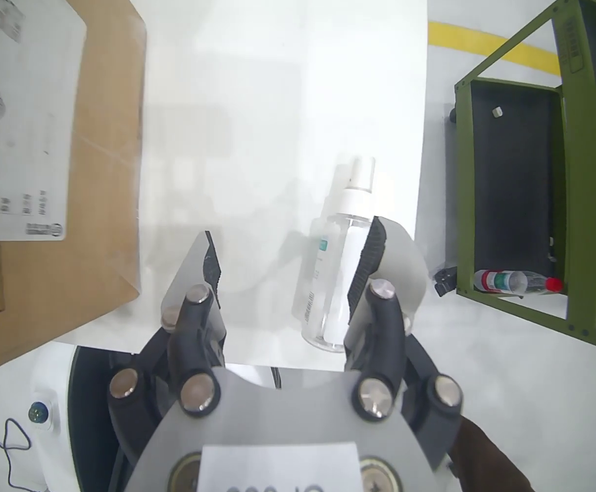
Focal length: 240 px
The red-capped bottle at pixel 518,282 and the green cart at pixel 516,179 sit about 34 centimeters from each other.
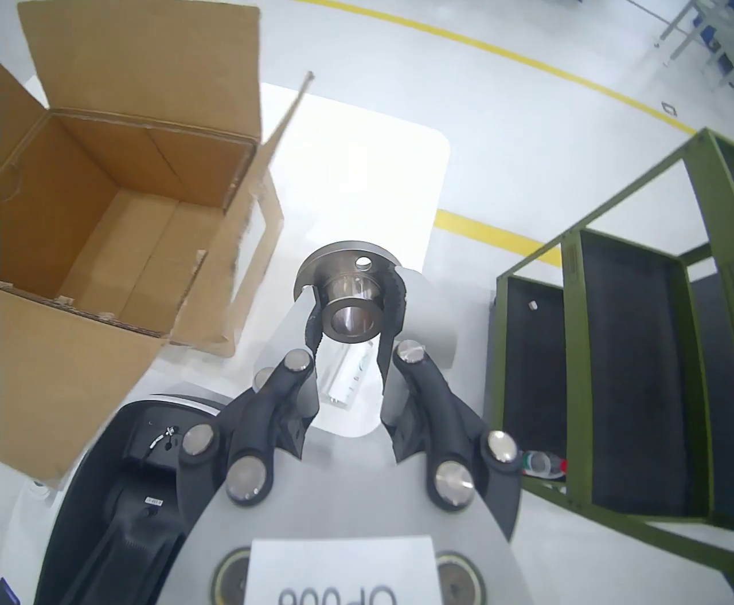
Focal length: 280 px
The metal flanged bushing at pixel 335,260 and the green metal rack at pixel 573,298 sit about 77 centimeters from each other.
